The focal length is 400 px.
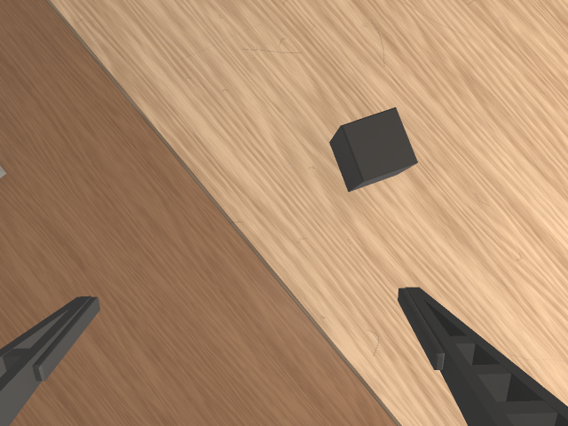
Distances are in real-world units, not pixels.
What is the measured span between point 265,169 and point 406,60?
0.12m

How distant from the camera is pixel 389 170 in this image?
0.21m

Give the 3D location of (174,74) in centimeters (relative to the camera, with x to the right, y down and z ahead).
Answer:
(-6.8, -8.6, 24.5)

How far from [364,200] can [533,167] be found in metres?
0.12

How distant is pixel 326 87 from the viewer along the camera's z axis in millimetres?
252

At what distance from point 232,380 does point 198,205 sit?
0.51 meters

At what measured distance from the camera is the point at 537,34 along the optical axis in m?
0.27

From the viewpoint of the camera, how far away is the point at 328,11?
259 mm

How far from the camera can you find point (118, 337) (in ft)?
3.62

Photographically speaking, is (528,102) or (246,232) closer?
(246,232)

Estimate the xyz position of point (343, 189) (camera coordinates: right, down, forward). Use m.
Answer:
(0.037, -0.015, 0.246)

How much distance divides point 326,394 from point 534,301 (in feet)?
3.28

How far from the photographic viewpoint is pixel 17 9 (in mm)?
1188

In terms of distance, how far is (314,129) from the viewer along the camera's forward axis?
0.815ft

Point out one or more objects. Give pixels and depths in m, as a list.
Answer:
- cube (372, 149): 0.215 m

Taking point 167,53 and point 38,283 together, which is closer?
point 167,53

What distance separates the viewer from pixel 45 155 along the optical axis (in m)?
1.15

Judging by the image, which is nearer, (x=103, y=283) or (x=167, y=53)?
(x=167, y=53)
